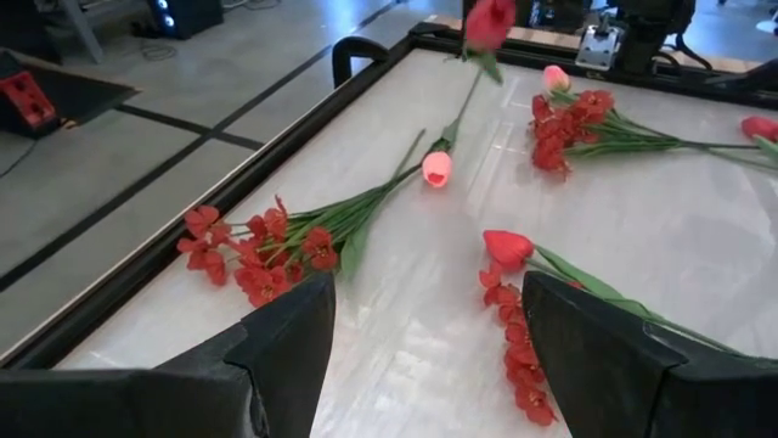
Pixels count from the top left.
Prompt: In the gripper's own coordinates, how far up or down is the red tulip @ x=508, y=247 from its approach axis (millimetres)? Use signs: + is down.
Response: 79

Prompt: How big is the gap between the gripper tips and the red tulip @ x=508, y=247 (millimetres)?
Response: 243

